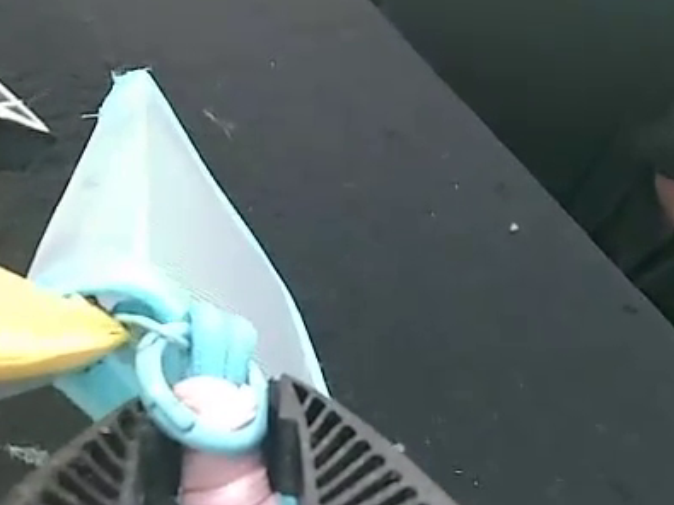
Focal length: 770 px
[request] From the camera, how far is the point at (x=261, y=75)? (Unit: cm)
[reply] About 46 centimeters
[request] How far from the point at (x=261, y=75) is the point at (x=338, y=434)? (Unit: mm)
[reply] About 370 millimeters
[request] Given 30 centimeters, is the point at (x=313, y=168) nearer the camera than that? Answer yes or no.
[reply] No
